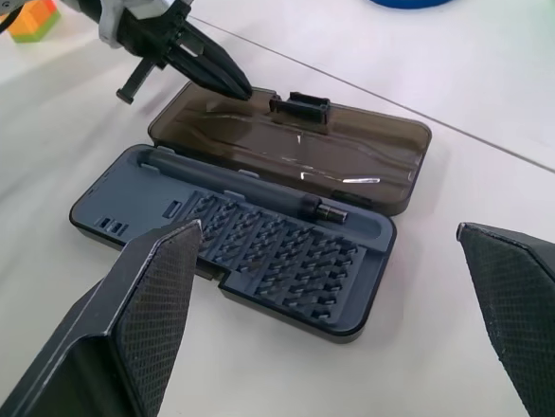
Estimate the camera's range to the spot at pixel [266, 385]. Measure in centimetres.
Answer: around 19.4 centimetres
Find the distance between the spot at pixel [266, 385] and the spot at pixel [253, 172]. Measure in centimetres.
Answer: around 14.3 centimetres
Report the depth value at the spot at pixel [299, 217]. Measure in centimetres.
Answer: around 23.6 centimetres
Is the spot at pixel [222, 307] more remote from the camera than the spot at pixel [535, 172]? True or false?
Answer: false
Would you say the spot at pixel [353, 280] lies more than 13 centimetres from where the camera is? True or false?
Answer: true
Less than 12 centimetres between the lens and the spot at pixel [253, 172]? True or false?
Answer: false
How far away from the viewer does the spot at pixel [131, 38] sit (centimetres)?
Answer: around 28.3 centimetres
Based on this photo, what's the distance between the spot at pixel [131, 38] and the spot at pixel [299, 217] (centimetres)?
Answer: around 19.0 centimetres
